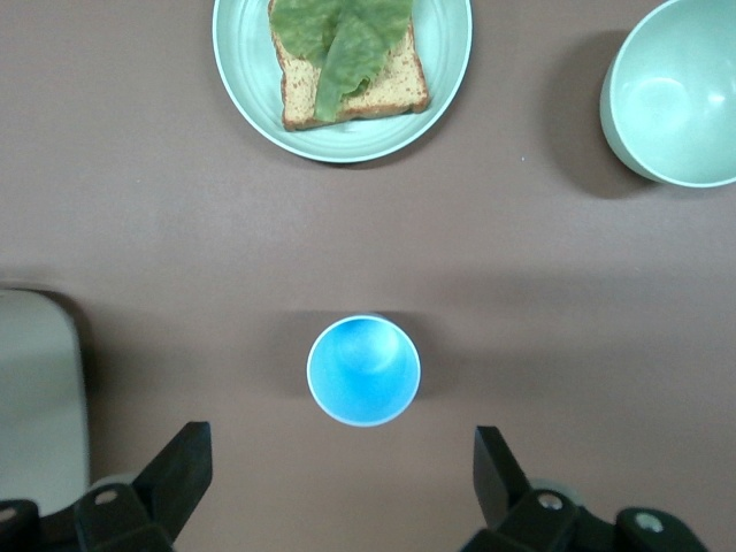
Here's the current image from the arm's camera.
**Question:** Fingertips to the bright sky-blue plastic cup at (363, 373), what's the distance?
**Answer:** Around 22cm.

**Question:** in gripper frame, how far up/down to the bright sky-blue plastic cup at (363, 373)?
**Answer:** Down by 4cm.

